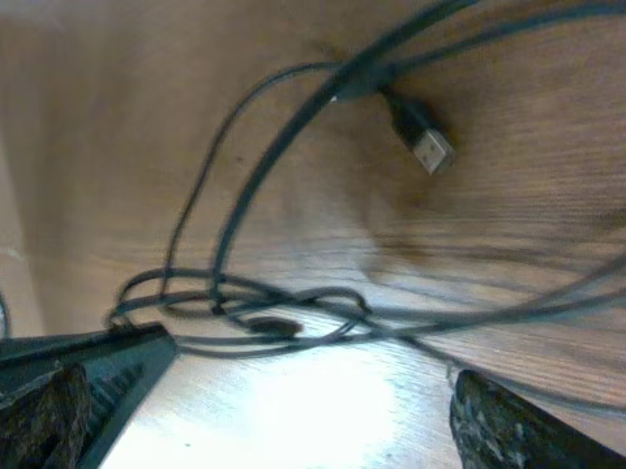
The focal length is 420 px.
Compare the depth of point column 296, row 125 and point column 445, row 77. Which is farther?
[A] point column 296, row 125
[B] point column 445, row 77
[A]
Tell me how far into the scene point column 204, row 377 sits, measured from the camera.
[A] 361 mm
[B] 181 mm
[A]
From the camera, how far is point column 429, row 421?
[A] 213 mm
[B] 145 mm
[A]
Say which is more distant from the camera: point column 59, row 190 or point column 226, row 395.
[A] point column 226, row 395
[B] point column 59, row 190
[B]
camera to point column 575, row 115 distance pls
[A] 534 mm
[B] 150 mm
[C] 283 mm
[D] 1009 mm
[B]
